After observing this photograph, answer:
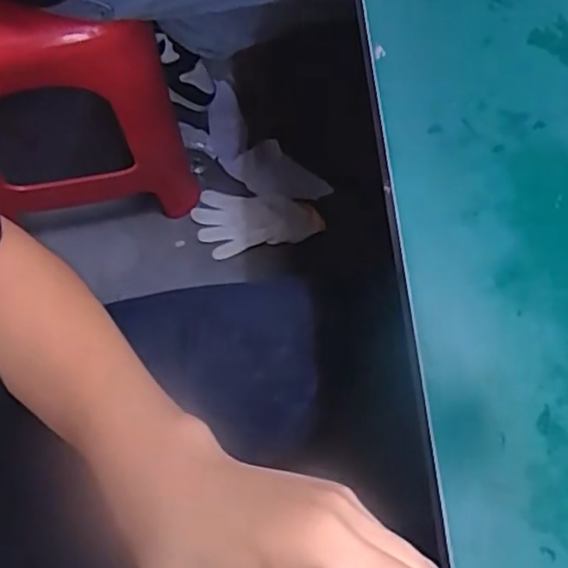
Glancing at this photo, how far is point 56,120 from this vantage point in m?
0.847

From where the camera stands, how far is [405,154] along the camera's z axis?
353 mm

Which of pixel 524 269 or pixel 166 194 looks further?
pixel 166 194

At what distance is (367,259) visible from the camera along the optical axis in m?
1.053

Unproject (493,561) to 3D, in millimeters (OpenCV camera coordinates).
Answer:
(91, 120, 306)

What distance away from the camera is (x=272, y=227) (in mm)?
1086

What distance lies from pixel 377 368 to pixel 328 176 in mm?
656

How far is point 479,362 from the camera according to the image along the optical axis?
1.070ft

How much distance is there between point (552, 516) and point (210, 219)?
83.5 centimetres

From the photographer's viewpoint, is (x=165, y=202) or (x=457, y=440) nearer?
(x=457, y=440)

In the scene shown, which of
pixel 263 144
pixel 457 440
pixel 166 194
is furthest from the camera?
pixel 263 144

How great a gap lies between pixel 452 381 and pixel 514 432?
1.39 inches

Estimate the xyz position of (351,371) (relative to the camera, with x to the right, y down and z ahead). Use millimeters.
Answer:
(52, 68, 533)

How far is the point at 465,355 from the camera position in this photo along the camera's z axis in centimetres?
32.7

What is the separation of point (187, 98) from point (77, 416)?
0.748 meters

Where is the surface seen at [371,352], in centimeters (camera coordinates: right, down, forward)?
(6.9, 5.4, 53.5)

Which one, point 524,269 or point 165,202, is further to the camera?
point 165,202

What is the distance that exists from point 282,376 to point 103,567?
24.3 cm

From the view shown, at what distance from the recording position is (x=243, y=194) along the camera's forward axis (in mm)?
1093

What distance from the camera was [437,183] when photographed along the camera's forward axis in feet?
1.144

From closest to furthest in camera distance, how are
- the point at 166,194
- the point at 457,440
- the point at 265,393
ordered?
the point at 457,440
the point at 265,393
the point at 166,194

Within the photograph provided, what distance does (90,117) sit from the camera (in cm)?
84.1

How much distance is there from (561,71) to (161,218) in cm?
78.5
